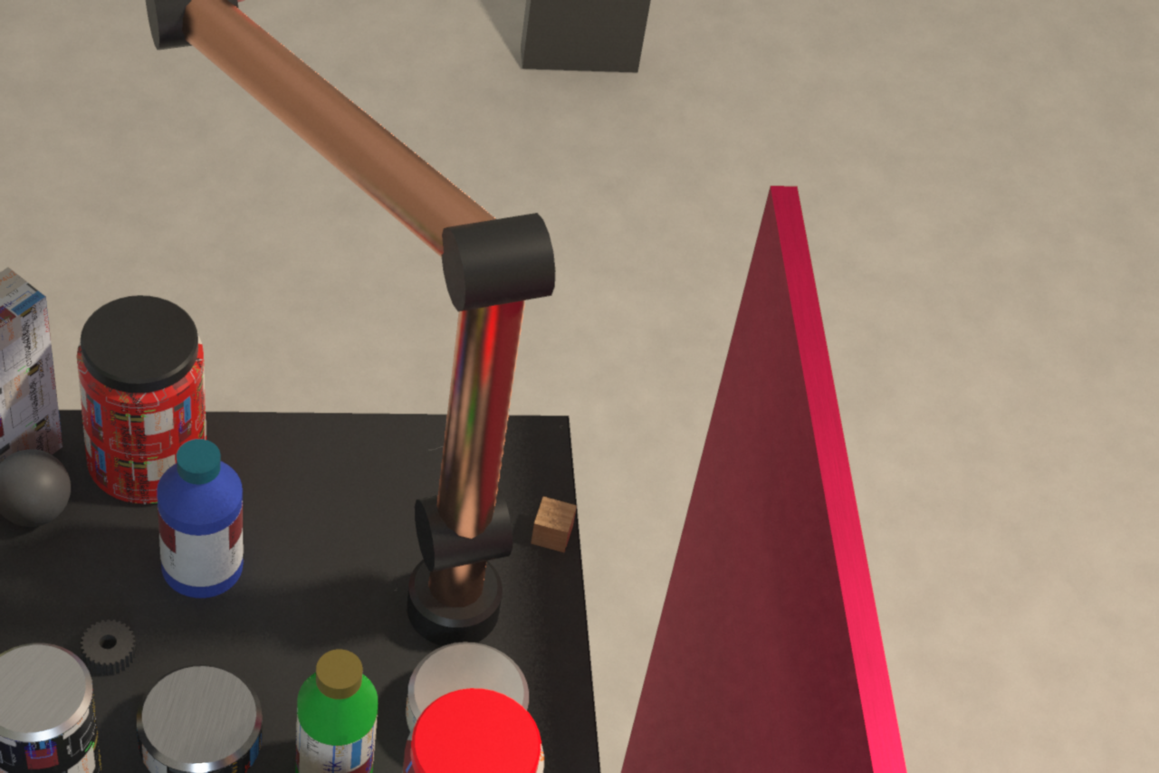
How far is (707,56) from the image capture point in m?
3.128

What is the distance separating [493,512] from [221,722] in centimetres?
23.4

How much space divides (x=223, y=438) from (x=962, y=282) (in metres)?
1.438

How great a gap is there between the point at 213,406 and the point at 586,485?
45.5 centimetres

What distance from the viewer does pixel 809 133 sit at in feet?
10.012

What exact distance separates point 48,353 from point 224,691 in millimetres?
281

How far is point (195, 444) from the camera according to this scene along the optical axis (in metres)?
1.536

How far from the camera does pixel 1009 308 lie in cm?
288.5

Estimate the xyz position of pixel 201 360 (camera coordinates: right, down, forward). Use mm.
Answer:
(-272, -19, 1591)

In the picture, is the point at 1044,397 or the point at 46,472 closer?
the point at 46,472

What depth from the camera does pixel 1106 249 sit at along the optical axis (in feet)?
9.756

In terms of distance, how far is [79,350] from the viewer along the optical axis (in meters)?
1.583

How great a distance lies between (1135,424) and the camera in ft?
9.126

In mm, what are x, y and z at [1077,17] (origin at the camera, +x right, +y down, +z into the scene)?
(736, -546, 3273)

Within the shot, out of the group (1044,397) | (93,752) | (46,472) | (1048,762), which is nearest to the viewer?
(93,752)

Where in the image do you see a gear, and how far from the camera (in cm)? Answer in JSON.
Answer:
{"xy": [108, 656], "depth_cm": 155.7}

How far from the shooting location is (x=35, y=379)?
1.601 metres

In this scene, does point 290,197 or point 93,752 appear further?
point 290,197

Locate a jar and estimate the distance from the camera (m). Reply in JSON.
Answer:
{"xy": [138, 393], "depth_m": 1.558}
